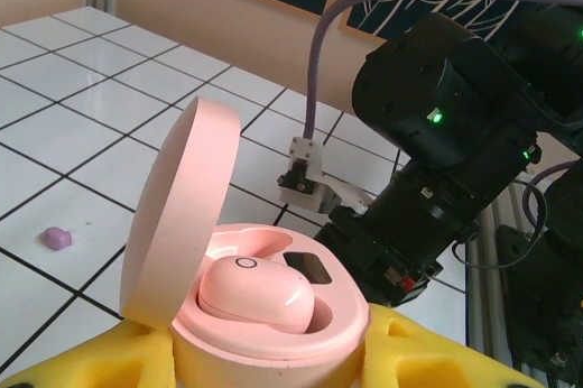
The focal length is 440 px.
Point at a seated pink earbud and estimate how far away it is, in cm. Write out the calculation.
Position in the image: (246, 289)
Endpoints: (202, 280), (312, 304)
Size in pixels = √((312 − 202)² + (304 − 280)²) = 113 px
Actual size ≈ 2.1 cm
Depth = focal length × actual size ÷ size in pixels = 440 × 2.1 ÷ 113 = 8.2 cm
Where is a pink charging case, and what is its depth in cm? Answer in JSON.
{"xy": [262, 375], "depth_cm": 7.0}
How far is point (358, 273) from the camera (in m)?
0.284
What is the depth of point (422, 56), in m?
0.229
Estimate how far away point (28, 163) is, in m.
0.432
